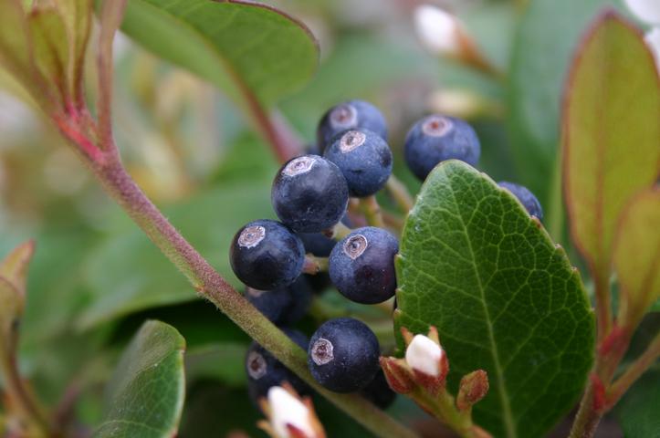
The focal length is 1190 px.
How wide is the berry cluster, so I know how far to open the claw?
It measures about 3.0 centimetres.
The dark blue berry at (440, 143) is how far from the berry cluster at (353, 251)?
Around 2.3 centimetres, point to point.
How far back from the lens is the berry cluster?
Estimated at 12.5 centimetres.
